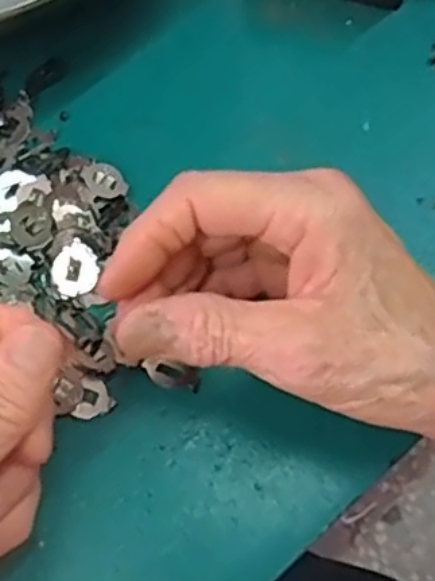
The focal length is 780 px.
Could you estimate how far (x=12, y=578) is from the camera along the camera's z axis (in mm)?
270

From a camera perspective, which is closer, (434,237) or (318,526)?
(318,526)

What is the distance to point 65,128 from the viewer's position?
1.083 ft

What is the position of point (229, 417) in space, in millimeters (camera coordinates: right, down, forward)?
(4, 45, 289)

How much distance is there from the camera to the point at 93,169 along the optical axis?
31.3 centimetres

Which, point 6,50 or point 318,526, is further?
point 6,50

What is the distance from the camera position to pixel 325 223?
0.750 ft

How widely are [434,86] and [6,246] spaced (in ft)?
0.640

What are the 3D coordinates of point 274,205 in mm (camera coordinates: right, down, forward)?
(16, -25, 230)

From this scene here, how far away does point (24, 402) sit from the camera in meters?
0.221

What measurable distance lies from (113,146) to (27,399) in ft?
0.471

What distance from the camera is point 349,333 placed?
23.1 cm

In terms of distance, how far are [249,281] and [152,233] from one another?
6.0 centimetres

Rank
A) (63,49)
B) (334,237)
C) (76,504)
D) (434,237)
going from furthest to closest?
1. (63,49)
2. (434,237)
3. (76,504)
4. (334,237)

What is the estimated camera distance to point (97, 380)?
11.48 inches

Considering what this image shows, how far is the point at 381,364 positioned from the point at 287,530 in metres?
0.082

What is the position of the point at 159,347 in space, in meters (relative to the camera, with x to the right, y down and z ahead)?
(-0.018, 0.017, 0.242)

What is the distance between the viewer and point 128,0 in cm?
37.1

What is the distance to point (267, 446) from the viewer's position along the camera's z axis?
0.943 ft

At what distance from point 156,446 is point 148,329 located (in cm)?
6.3

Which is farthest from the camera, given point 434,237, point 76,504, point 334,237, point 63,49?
point 63,49

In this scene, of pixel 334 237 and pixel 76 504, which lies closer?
pixel 334 237

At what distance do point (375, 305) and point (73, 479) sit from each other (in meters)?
0.126
